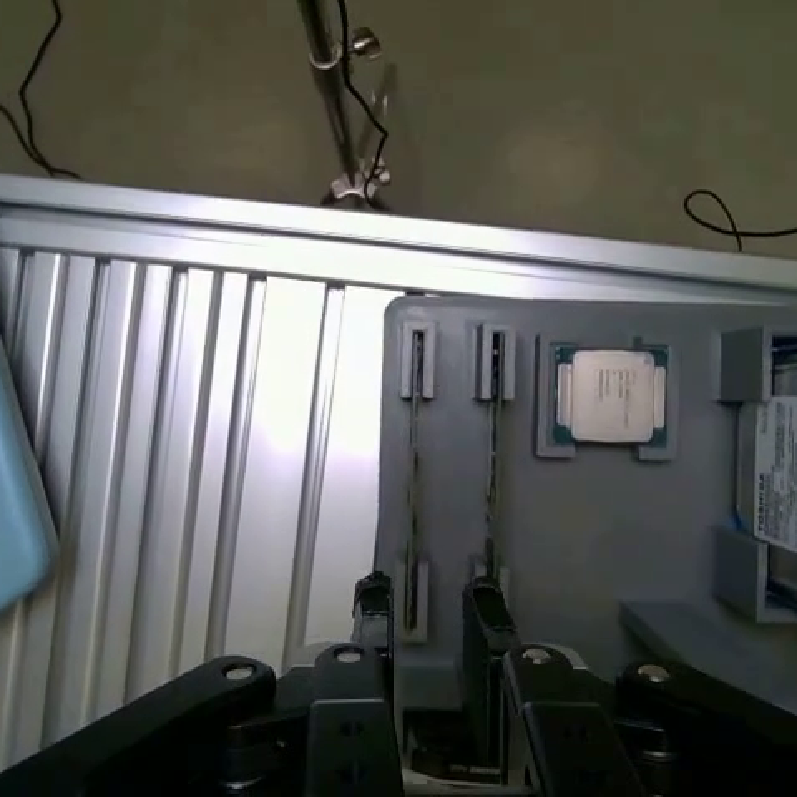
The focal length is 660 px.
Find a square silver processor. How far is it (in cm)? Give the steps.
Pixel: (611, 391)
Edge pixels: (558, 396), (664, 396)
Apparent size = 664 - 558 = 106 px
Physical size ≈ 4.9 cm
Depth = focal length · physical size / apparent size = 660 · 4.9 / 106 = 30.5 cm
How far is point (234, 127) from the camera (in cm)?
120.2
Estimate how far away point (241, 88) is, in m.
1.203
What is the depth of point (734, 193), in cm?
117.3
